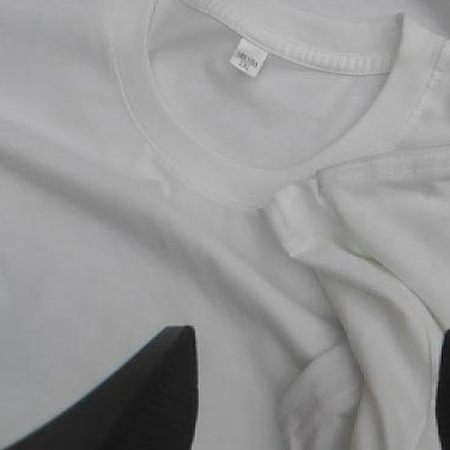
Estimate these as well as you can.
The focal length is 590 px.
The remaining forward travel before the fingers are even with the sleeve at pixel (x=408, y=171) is sixteen centimetres.
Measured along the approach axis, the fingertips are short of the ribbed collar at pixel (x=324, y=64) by twenty-two centimetres.
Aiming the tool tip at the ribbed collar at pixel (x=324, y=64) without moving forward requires one centimetre to the right and four centimetres up.
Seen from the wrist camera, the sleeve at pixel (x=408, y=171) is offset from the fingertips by four centimetres to the right.
